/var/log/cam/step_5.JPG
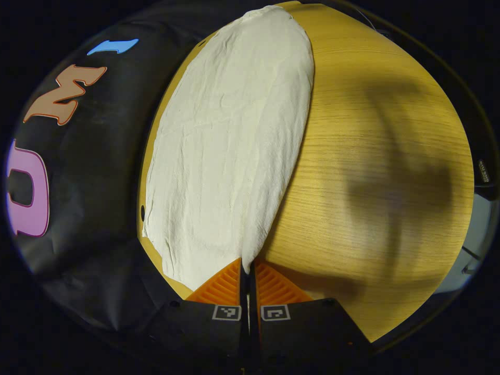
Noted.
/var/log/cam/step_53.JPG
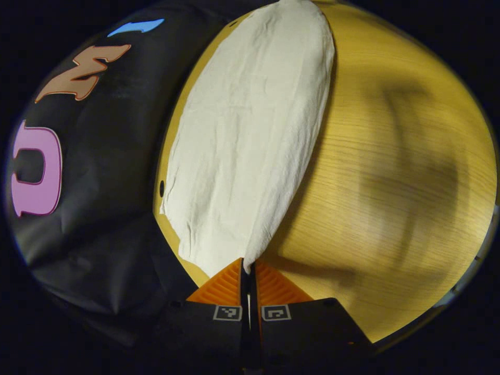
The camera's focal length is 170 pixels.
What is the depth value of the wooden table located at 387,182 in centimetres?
Around 7.9 cm.
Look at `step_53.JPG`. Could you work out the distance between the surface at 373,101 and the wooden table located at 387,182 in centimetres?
Around 6.8 cm.
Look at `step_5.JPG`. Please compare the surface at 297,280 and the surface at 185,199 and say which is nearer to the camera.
The surface at 297,280.
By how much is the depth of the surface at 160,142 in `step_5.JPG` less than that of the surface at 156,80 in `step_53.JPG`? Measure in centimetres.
7.6 cm.
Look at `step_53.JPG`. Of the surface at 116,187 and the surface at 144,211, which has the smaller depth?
The surface at 116,187.
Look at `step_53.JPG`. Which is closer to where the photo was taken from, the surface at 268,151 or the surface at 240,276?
The surface at 240,276.
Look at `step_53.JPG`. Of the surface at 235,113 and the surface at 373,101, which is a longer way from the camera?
The surface at 235,113.
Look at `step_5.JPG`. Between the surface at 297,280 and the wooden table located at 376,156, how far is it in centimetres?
Around 11.9 cm.
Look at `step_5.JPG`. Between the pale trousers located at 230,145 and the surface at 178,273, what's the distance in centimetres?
Around 23.5 cm.
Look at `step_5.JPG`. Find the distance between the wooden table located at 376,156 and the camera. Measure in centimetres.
Around 7.9 cm.
